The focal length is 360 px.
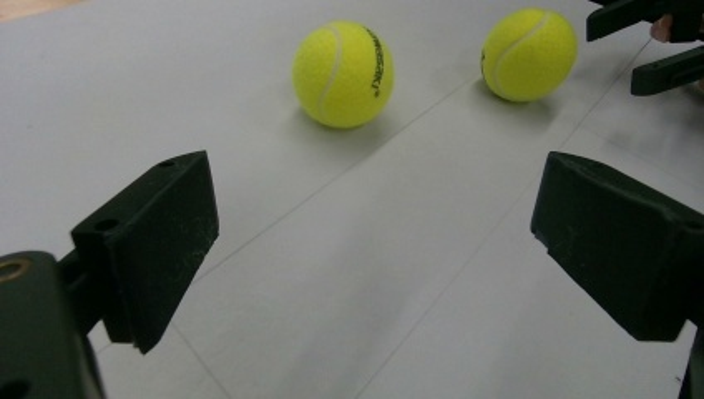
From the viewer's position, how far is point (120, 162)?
0.718 ft

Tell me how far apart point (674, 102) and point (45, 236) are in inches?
19.18

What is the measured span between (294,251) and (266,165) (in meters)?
0.065

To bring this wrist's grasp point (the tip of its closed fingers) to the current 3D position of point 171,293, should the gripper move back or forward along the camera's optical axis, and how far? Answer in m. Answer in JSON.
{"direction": "back", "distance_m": 0.033}

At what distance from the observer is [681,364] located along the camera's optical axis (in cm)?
17.8

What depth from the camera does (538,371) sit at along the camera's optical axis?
169 mm

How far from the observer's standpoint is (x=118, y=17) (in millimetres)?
316

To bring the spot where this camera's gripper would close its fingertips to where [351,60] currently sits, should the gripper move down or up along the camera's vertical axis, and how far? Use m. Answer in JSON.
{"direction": "up", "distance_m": 0.076}

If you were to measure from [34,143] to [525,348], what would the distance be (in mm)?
304

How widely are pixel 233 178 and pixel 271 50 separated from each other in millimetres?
144

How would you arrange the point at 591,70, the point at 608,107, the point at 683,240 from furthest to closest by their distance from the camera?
the point at 591,70 → the point at 608,107 → the point at 683,240

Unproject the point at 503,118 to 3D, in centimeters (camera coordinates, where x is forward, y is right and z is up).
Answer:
(28.3, 12.0, 6.4)

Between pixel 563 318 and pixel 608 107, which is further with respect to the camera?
pixel 608 107

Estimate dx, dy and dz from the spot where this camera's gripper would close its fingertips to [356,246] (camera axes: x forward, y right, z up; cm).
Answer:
(9.1, -0.2, -3.1)

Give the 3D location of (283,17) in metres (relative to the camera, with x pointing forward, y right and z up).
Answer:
(0.341, -0.066, 0.173)

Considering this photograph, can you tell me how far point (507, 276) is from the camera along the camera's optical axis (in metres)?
0.198

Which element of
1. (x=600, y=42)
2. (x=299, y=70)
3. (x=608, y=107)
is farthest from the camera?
(x=600, y=42)

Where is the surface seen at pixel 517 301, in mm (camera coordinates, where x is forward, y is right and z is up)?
(189, 87, -54)

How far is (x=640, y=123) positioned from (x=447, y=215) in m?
0.214

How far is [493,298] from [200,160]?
163 millimetres

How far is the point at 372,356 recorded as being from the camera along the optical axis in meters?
0.165

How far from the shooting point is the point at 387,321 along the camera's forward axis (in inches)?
6.91

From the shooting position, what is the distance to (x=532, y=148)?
265mm

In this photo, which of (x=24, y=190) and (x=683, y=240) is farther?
(x=24, y=190)

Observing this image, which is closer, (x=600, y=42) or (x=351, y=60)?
(x=351, y=60)

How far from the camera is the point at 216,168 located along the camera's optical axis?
0.222m

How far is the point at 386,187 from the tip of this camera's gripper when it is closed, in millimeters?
121
